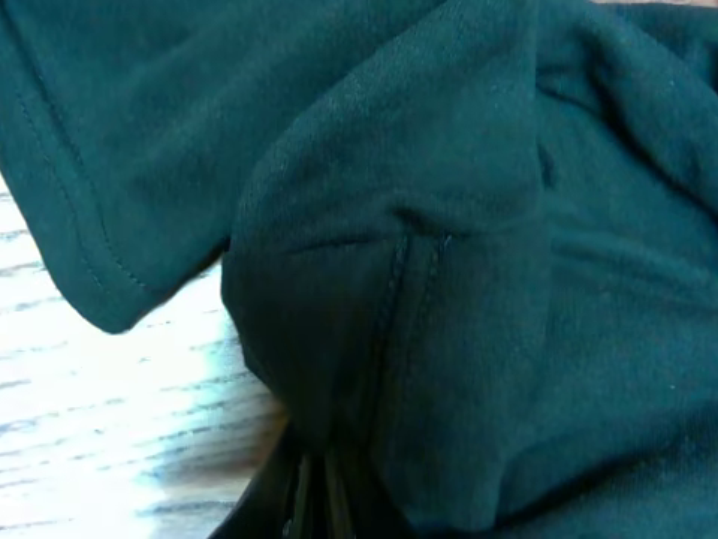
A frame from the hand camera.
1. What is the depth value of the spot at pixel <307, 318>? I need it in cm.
11
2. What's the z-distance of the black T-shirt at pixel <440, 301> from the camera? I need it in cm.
11
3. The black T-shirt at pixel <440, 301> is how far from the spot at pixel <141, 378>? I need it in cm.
7
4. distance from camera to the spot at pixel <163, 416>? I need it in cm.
11
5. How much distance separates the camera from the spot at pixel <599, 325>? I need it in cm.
12
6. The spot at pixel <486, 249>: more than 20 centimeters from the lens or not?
No.
